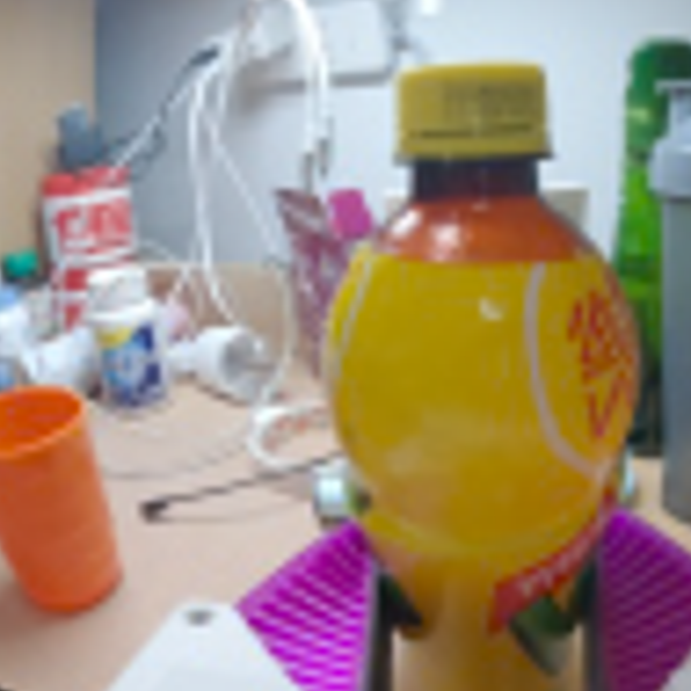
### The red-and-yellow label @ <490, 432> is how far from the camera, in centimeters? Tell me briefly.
From where the picture was taken, the red-and-yellow label @ <490, 432> is about 8.5 cm away.

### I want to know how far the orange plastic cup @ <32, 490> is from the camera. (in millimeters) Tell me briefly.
The z-distance from the camera to the orange plastic cup @ <32, 490> is 246 mm.

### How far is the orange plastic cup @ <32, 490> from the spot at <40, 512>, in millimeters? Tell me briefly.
The orange plastic cup @ <32, 490> and the spot at <40, 512> are 12 mm apart.

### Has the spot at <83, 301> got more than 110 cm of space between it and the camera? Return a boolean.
false

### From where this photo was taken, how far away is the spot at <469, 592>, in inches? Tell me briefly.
In camera coordinates, the spot at <469, 592> has a depth of 4.1 in.

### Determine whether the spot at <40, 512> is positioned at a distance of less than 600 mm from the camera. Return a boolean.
true

